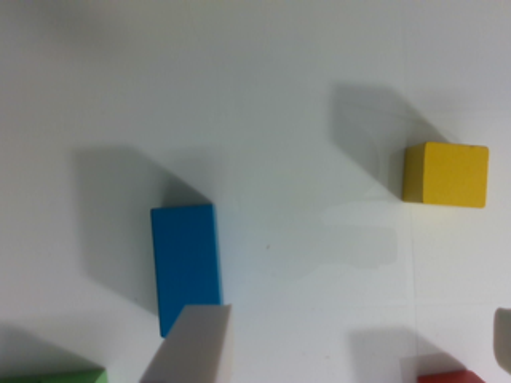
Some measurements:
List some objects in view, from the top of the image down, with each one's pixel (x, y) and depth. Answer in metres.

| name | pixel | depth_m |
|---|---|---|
| yellow cube | [449, 174] | 0.222 |
| blue rectangular block | [187, 265] | 0.225 |

